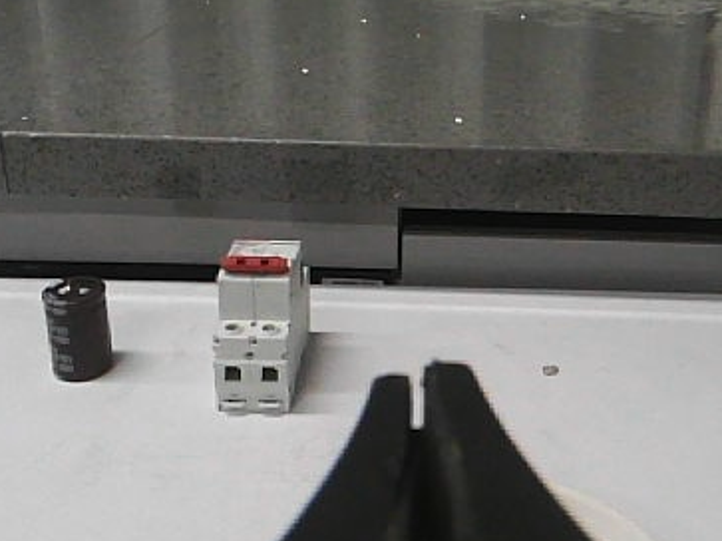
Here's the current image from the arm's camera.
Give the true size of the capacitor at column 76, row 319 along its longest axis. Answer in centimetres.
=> 5.2
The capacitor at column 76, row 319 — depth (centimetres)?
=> 48.4
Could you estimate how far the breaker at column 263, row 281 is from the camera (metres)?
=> 0.465
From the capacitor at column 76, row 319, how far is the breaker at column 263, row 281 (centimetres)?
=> 9.8
